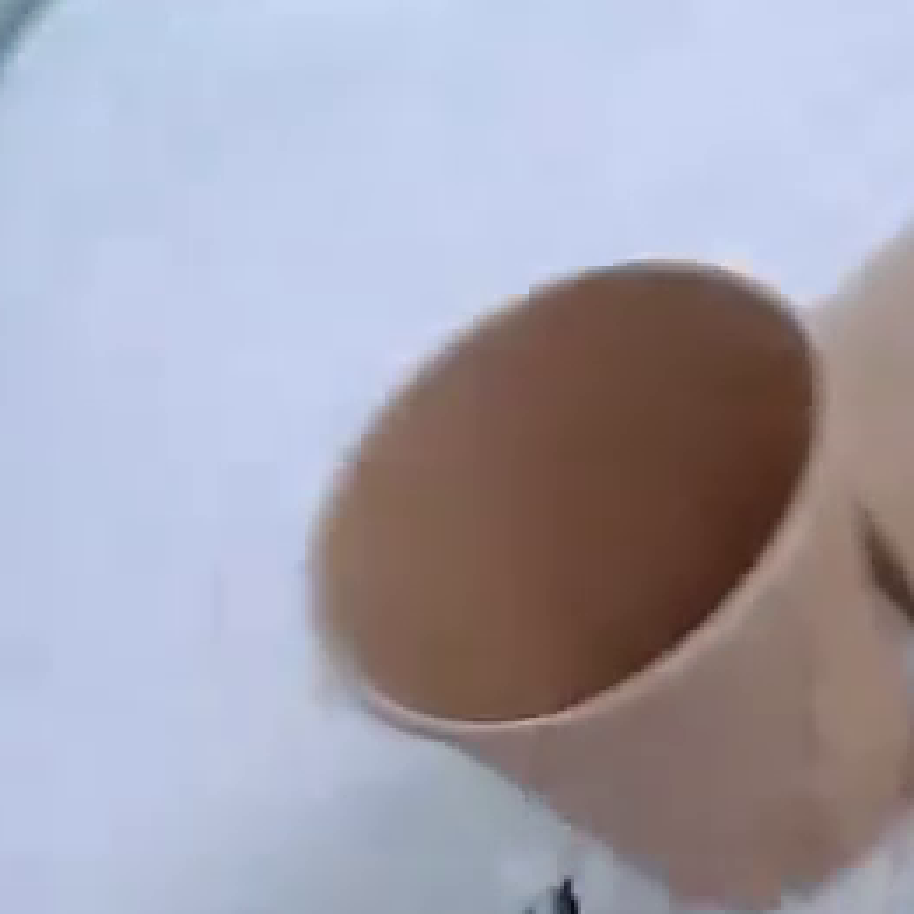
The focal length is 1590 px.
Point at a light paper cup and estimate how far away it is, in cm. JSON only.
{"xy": [604, 579], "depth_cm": 22.2}
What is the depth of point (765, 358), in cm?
18.8
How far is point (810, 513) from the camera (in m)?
0.16
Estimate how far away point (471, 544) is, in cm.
20.5
